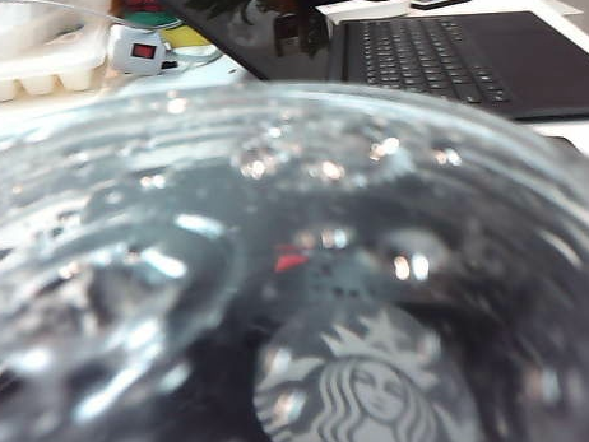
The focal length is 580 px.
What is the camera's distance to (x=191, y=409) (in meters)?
0.201

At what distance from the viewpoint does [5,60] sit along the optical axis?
0.518m

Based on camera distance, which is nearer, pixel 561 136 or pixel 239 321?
pixel 239 321

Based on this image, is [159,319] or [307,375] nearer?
[307,375]

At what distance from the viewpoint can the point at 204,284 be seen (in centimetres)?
25.1

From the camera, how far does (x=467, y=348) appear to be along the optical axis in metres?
0.207

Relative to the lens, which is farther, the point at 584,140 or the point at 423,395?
the point at 584,140

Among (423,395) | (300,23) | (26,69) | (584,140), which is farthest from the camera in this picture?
(300,23)

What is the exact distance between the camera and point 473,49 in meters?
0.492

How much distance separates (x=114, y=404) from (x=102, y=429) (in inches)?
0.41

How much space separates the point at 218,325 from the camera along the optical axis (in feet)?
0.760

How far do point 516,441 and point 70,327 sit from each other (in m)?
0.171

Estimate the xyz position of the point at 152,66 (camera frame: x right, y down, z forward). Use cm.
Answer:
(-13.3, -14.5, 55.0)

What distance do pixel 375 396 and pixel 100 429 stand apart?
90mm

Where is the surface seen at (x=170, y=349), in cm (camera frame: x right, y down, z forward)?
(-4.6, 4.8, 22.4)

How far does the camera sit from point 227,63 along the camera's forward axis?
1.906 ft

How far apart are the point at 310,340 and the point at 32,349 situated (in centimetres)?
10.7

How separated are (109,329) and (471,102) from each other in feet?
0.887

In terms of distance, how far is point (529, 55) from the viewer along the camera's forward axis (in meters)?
0.466

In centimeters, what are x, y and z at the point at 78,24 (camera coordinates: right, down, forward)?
(-22.3, -20.4, 61.1)

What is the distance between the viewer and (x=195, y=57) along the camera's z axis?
0.584m

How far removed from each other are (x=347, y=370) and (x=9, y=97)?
446 mm

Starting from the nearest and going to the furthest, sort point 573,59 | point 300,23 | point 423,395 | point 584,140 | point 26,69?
point 423,395
point 584,140
point 573,59
point 26,69
point 300,23
